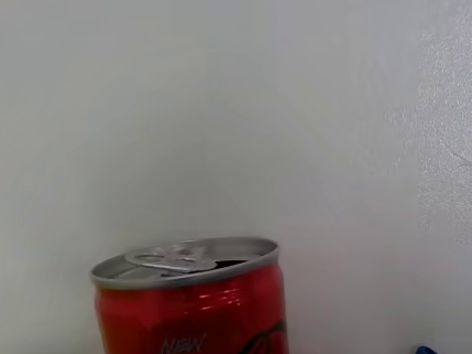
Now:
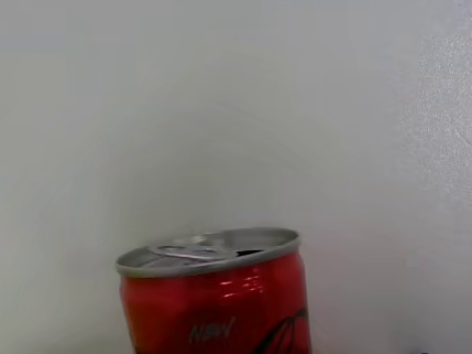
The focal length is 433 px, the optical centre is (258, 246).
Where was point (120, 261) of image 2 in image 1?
[95, 272]
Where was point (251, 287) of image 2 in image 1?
[228, 300]
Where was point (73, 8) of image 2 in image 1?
[54, 8]
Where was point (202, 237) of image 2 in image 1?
[182, 246]
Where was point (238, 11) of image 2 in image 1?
[221, 15]
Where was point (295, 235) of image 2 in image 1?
[274, 246]
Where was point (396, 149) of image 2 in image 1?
[380, 159]
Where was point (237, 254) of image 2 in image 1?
[215, 264]
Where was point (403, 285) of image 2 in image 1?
[385, 296]
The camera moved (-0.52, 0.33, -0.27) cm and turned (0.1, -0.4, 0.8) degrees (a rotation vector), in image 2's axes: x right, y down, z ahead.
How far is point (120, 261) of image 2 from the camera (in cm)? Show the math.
In image 1: (95, 272)
Lens distortion: small
With the camera's turn undone = (95, 272) rotated by (-0.1, 0.4, -0.8) degrees = (99, 275)
Shift in x = 99 - 120 = -21 px
Pixels from centre = 99 - 258 = -159 px
Depth = (focal length * move right - pixels from centre * move ahead) / shift = (433 * (-0.52) - (-159) * (-0.27)) / (-21) = (-225.16 - 42.93) / (-21) = -268.09 / (-21) = 12.8 cm
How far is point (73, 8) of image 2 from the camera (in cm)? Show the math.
In image 1: (54, 8)
Lens distortion: small
With the camera's turn undone = (54, 8) rotated by (-0.1, 0.4, -0.8) degrees = (55, 13)
Shift in x = 55 - 73 = -18 px
Pixels from centre = 55 - 258 = -203 px
Depth = (focal length * move right - pixels from centre * move ahead) / shift = (433 * (-0.52) - (-203) * (-0.27)) / (-18) = (-225.16 - 54.81) / (-18) = -279.97 / (-18) = 15.6 cm
